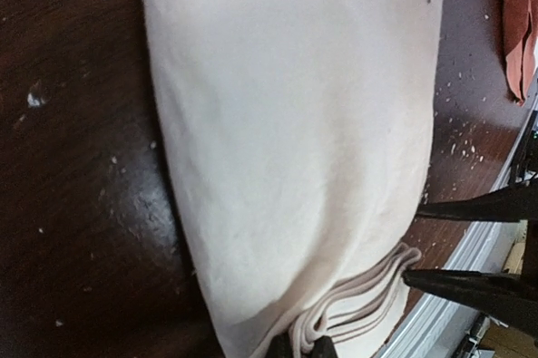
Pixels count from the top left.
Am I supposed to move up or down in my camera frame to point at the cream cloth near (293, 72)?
up
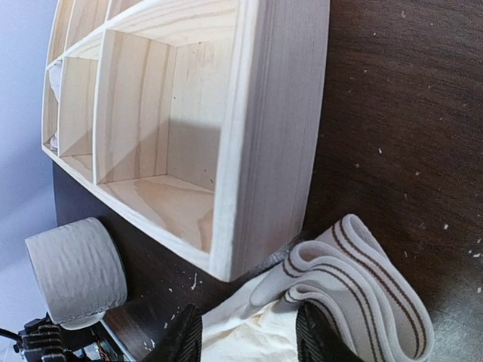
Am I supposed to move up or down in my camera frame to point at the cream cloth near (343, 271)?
up
